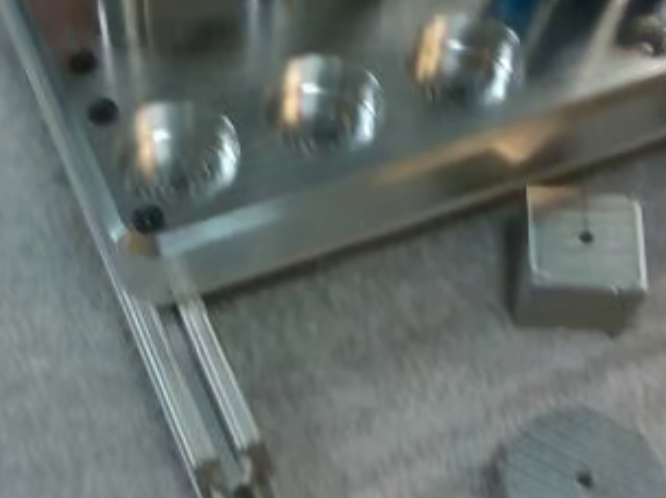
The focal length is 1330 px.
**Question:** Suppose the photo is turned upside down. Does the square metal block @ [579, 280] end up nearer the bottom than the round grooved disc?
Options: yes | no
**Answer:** yes

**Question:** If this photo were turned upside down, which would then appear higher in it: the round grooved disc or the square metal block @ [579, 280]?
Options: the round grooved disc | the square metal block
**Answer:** the round grooved disc

